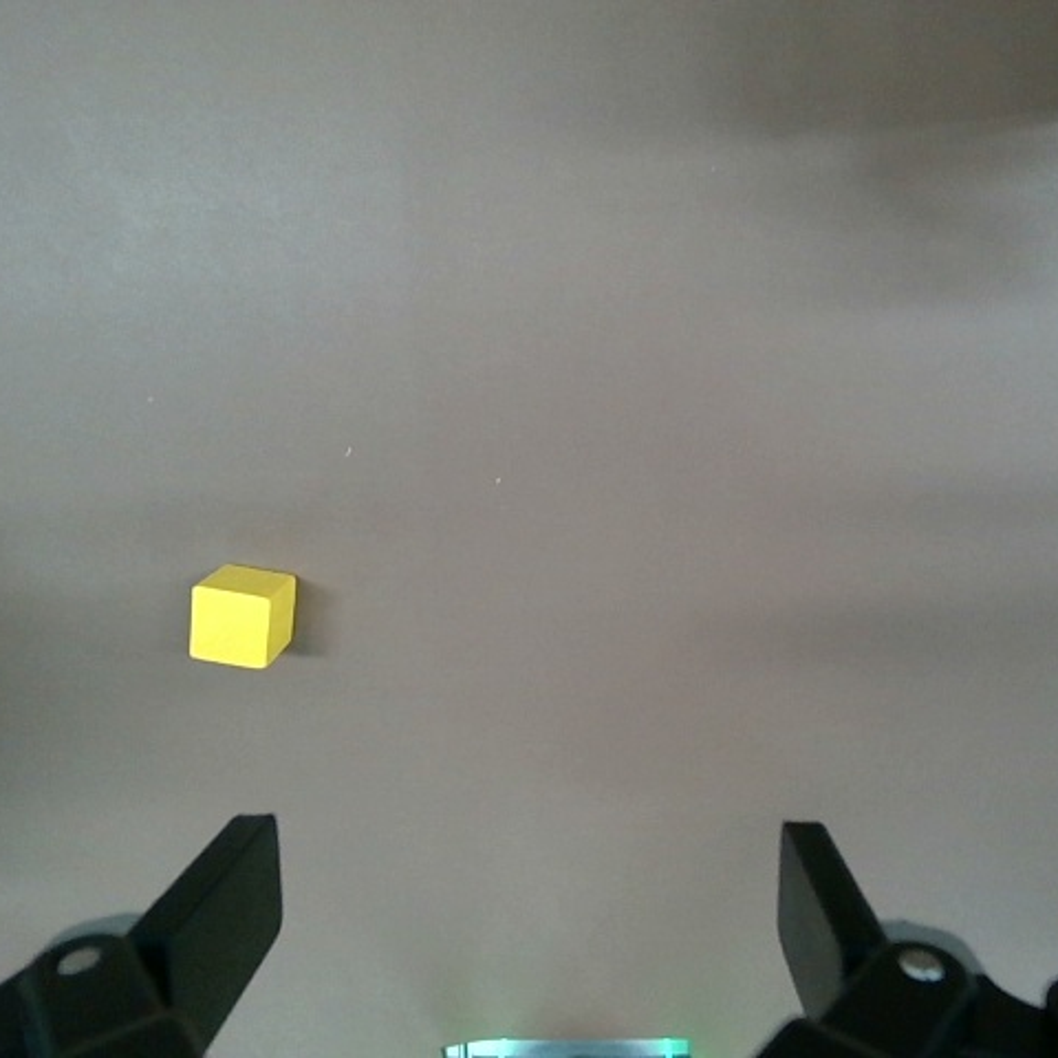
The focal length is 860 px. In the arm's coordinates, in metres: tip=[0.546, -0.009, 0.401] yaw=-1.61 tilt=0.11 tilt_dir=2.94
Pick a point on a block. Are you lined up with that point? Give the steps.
Block: pixel (243, 605)
Spot straight below the gripper: (582, 485)
Gap right in the image ≈ -0.211 m
Gap up in the image ≈ -0.064 m
Image right, in the arm's axes = (cos(yaw), sin(yaw)) = (cos(-1.61), sin(-1.61)) = (-0.039, -0.999)
Image up, in the arm's axes = (-sin(yaw), cos(yaw)) = (0.999, -0.039)
Move = gap right · image right + gap up · image up = -0.211 · (-0.039, -0.999) + (-0.064) · (0.999, -0.039) = (-0.056, 0.213) m
Target = tip + move = (0.546, -0.009) + (-0.056, 0.213) = (0.490, 0.204) m
Length of the move = √((-0.056)² + 0.213²) = 0.220 m
Lined up (within 0.02 m)? 0.220 ≥ 0.02, so no
